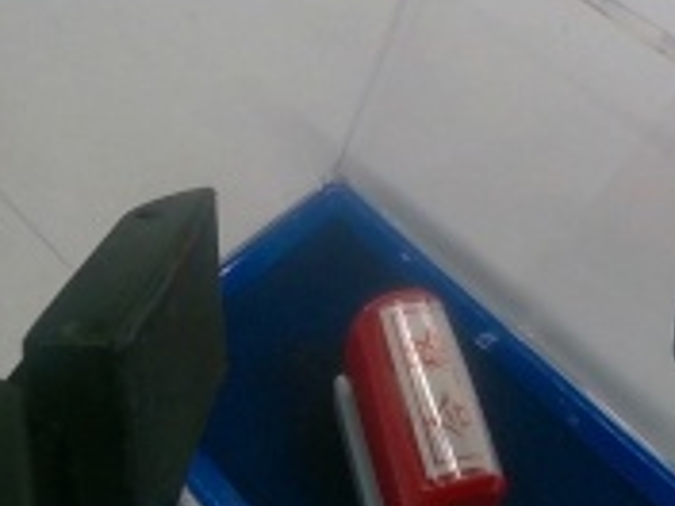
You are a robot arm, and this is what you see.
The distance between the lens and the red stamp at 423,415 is 5.8 inches.
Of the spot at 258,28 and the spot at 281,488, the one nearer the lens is the spot at 281,488.
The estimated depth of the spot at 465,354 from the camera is 8.2 inches.
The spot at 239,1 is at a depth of 11.5 inches.
